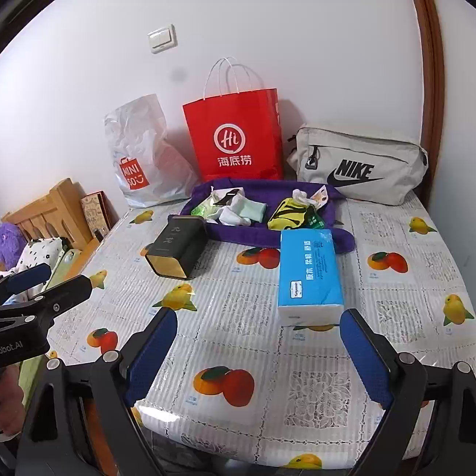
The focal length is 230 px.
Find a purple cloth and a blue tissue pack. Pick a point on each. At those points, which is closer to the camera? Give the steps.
Purple cloth: at (271, 192), depth: about 58.3 cm
Blue tissue pack: at (309, 288), depth: about 28.9 cm
Comparison: 28.9 < 58.3
Closer: blue tissue pack
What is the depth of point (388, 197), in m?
0.493
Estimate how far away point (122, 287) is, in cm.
40.8
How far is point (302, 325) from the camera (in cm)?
30.9
